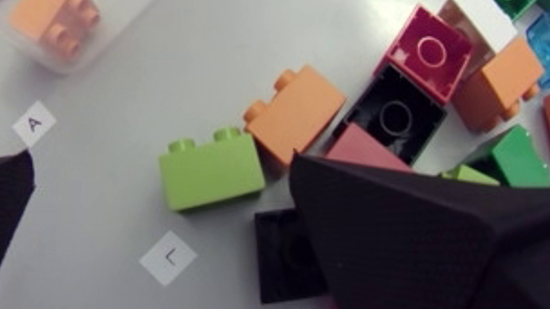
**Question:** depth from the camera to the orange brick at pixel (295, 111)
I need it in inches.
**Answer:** Looks like 5.4 in.

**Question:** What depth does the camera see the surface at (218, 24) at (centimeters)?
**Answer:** About 17.5 cm from the camera.

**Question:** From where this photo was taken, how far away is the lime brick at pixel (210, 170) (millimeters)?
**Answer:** Approximately 130 mm.

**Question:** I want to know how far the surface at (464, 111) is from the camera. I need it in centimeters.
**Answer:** I'd estimate 16.9 cm.

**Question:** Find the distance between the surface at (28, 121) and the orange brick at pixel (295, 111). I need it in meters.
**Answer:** Approximately 0.118 m.

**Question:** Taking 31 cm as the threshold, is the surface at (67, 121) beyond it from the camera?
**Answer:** nope

